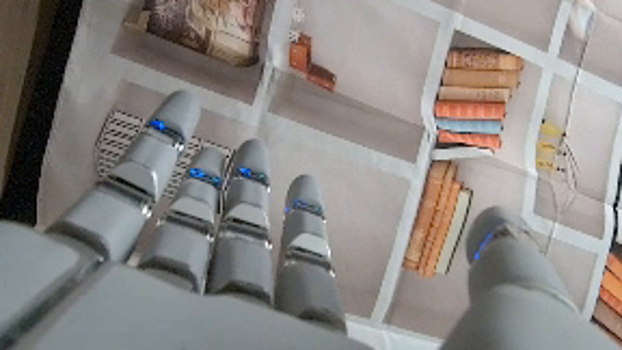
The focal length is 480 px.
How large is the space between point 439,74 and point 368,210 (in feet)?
0.603

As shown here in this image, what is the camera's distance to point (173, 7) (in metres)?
0.481

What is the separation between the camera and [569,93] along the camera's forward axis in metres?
0.639

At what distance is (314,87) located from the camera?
527mm

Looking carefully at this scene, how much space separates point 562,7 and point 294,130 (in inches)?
15.79

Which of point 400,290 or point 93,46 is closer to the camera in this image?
point 93,46

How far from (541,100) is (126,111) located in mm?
510

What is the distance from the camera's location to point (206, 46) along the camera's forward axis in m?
0.489

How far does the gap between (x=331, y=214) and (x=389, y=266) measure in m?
0.096

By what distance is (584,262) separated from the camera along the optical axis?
637 mm

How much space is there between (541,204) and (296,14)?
1.246ft

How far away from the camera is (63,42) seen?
0.491 metres

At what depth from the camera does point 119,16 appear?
0.465m

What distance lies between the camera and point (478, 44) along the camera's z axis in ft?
1.980

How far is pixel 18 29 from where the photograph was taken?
421mm

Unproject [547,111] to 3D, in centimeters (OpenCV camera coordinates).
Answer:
(31.5, -7.8, 63.1)

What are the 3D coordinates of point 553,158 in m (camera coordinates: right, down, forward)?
(0.325, -0.020, 0.633)

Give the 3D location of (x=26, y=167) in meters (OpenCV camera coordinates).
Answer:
(-0.291, -0.007, 0.497)

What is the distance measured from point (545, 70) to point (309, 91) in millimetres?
331
